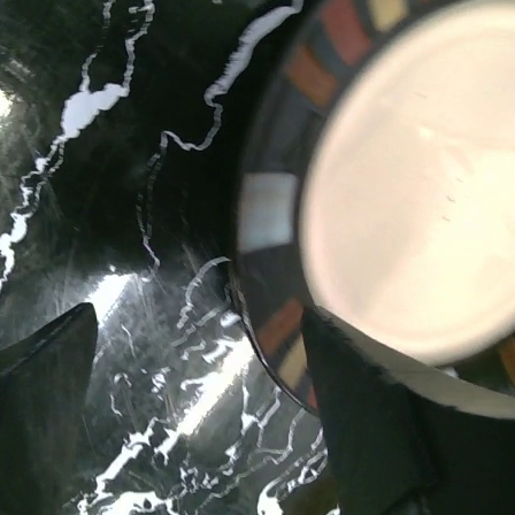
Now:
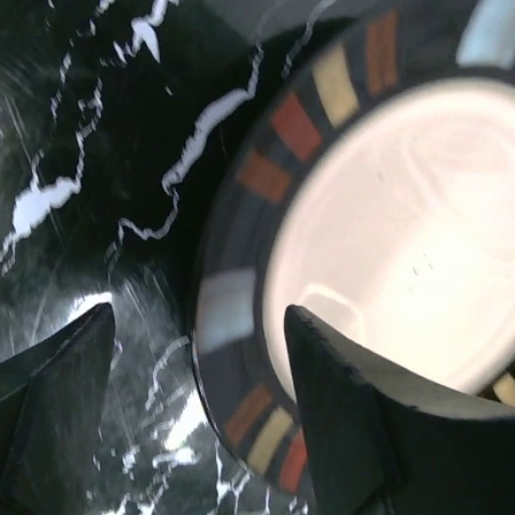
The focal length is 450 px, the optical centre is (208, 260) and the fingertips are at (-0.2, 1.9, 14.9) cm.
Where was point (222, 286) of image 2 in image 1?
[263, 187]
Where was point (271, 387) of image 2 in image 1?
[303, 304]
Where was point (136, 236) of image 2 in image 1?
[178, 147]
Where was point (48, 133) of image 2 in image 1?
[100, 36]
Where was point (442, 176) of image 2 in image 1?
[485, 93]
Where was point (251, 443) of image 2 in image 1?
[280, 354]
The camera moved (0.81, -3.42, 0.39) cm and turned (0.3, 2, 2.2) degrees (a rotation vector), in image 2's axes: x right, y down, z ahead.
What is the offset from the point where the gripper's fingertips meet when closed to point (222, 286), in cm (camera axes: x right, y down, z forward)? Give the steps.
Same point in image 1: (263, 187)
Lens distortion: small
Corrected for the turn = (263, 187) rotated by (-0.3, -2, -2.2) degrees = (244, 188)
Shift in y = 188 − 286 = -98 px
Pixels from centre = 188 − 260 = -72 px
Depth = (focal length × move down − pixels from centre × move ahead) / shift = (450 × (-3.42) − (-72) × 0.39) / (-98) = (-1539 − (-28.08)) / (-98) = -1510.92 / (-98) = 15.4 cm
Right of the camera = (x − centre x) × depth / focal length = (222 − 208) × 15.4 / 450 = 0.5 cm
Down from the camera = (y − centre y) × depth / focal length = (286 − 260) × 15.4 / 450 = 0.9 cm
From the fingertips = (right, down, depth) − fingertips = (0.5, 0.9, 15.4) − (-0.2, 1.9, 14.9) = (0.7, -1.0, 0.5) cm
Would the fingertips close on that exact spot? maybe
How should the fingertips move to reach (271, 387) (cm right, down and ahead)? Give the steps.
Same point in image 1: (303, 304)
Lens distortion: small
Corrected for the turn = (303, 304) rotated by (-0.3, -2, -2.2) degrees = (288, 303)
Shift in y = 303 − 387 = -84 px
Pixels from centre = 303 − 260 = 43 px
Depth = (focal length × move down − pixels from centre × move ahead) / shift = (450 × (-3.42) − 43 × 0.39) / (-84) = (-1539 − 16.77) / (-84) = -1555.77 / (-84) = 18.5 cm
Right of the camera = (x − centre x) × depth / focal length = (271 − 208) × 18.5 / 450 = 2.6 cm
Down from the camera = (y − centre y) × depth / focal length = (387 − 260) × 18.5 / 450 = 5.2 cm
From the fingertips = (right, down, depth) − fingertips = (2.6, 5.2, 18.5) − (-0.2, 1.9, 14.9) = (2.8, 3.3, 3.6) cm
Would the fingertips close on that exact spot? no
